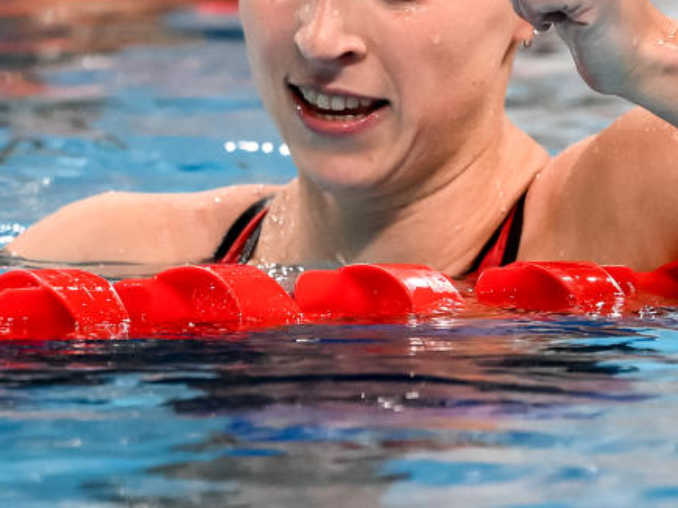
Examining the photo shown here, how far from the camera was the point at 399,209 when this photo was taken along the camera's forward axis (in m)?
6.67

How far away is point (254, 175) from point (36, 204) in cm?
84

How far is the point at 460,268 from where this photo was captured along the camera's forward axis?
674 cm

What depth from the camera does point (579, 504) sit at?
14.8 feet

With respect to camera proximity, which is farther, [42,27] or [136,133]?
[42,27]

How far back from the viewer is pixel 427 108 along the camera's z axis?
6.17 metres

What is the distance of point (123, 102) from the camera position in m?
11.8

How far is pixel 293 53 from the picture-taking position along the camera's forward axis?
605 cm

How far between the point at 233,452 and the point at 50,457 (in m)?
0.22

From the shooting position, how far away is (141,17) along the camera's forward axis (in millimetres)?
14849

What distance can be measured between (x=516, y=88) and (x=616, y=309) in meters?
6.00

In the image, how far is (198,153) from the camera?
10.6 m

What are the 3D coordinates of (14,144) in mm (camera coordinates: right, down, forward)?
(-845, -287, 10702)

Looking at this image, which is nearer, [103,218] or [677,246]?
[677,246]

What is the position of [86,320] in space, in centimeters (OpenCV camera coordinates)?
(-38, 10, 617)

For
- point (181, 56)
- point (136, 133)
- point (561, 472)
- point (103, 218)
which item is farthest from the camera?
point (181, 56)

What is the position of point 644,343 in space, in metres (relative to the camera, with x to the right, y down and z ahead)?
(0.44, 0.13, 5.88)

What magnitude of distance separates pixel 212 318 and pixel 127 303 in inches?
6.1

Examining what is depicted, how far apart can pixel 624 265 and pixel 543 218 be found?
0.26m

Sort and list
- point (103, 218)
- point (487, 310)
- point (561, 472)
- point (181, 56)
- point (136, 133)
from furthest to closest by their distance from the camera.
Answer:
point (181, 56)
point (136, 133)
point (103, 218)
point (487, 310)
point (561, 472)

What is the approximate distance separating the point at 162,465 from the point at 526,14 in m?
0.71

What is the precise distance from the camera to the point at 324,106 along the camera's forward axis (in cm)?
611

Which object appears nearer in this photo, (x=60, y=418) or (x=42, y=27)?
(x=60, y=418)
